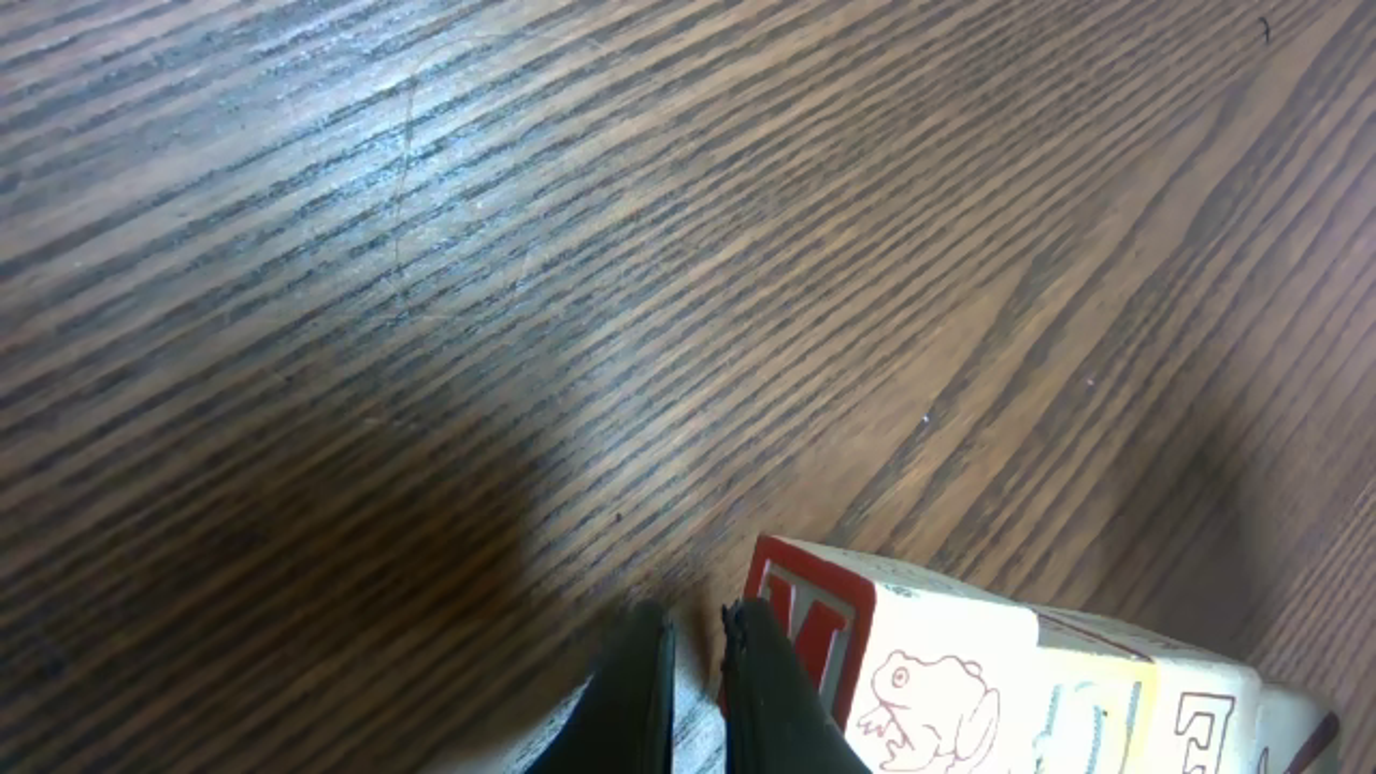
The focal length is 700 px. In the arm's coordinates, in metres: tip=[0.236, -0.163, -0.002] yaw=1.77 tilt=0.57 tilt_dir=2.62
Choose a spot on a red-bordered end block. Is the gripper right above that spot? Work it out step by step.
Red-bordered end block: pixel (815, 626)
Going straight down, the gripper lands at: (653, 606)
Gap right in the picture ≈ 0.014 m
Gap up in the picture ≈ 0.003 m
Picture right, in the arm's axes = (cos(yaw), sin(yaw)) = (cos(1.77), sin(1.77)) = (-0.198, 0.980)
Picture up, in the arm's axes = (-sin(yaw), cos(yaw)) = (-0.980, -0.198)
Move = gap right × picture right + gap up × picture up = 0.014 × (-0.198, 0.980) + 0.003 × (-0.980, -0.198) = (-0.006, 0.013) m
Target = tip + move = (0.236, -0.163) + (-0.006, 0.013) = (0.230, -0.150) m
Distance to move = √((-0.006)² + 0.013²) = 0.014 m
Lined up (within 0.02 m)? 0.014 < 0.02, so yes
